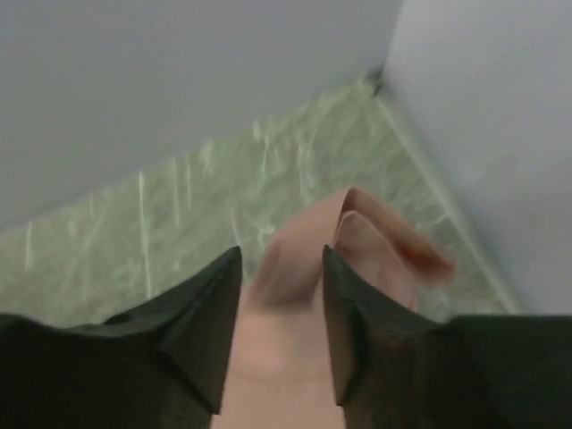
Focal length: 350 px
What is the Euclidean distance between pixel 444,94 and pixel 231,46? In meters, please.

0.248 meters.

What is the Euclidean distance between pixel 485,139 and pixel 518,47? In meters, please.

0.107 meters.

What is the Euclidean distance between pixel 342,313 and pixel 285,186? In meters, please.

0.355 meters.

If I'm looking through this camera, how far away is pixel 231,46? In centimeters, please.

33.5 centimeters.

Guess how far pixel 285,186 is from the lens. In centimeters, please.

43.4 centimeters.

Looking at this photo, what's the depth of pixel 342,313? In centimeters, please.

8.5 centimeters.

